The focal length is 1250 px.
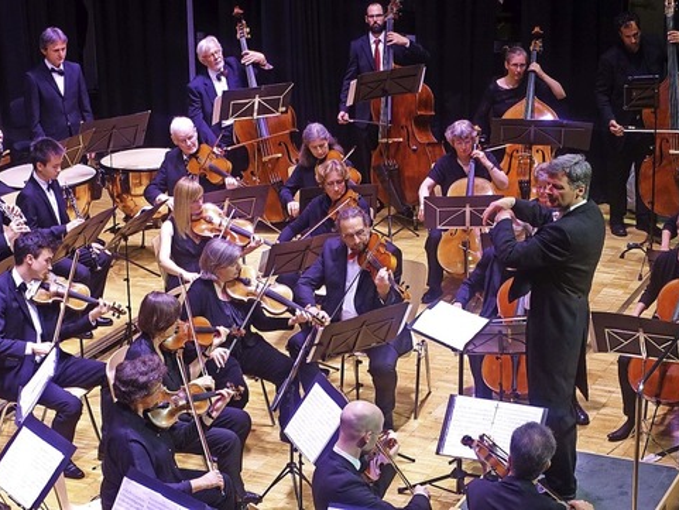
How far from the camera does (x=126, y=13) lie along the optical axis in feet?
37.5

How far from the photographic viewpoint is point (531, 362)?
18.5 ft

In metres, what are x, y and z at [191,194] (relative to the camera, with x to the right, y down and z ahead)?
(-0.86, -0.35, 7.26)

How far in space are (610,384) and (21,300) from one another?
344cm

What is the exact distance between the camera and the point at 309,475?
6.42 meters

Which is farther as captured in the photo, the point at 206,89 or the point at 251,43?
the point at 251,43

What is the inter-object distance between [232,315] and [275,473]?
2.79ft

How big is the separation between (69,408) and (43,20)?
5.65 metres

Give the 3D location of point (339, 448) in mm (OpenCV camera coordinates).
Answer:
(0, 785, 5055)

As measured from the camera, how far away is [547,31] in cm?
1064

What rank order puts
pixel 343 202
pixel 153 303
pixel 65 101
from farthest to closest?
1. pixel 65 101
2. pixel 343 202
3. pixel 153 303

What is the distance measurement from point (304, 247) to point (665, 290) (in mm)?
1948

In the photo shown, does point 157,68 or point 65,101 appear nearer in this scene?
point 65,101

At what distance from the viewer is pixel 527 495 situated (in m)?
4.73

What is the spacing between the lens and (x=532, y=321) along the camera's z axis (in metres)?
5.58

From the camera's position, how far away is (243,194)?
7.59m

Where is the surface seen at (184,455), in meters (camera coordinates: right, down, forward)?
(-0.84, 1.08, 6.71)

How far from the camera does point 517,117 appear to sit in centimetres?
899

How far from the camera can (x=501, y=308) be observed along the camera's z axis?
659 cm

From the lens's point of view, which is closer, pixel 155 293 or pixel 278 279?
pixel 155 293

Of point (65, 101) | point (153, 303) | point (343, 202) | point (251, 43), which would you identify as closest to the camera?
point (153, 303)

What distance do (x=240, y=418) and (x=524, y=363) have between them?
1.51 meters

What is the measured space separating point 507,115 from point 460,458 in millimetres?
4031
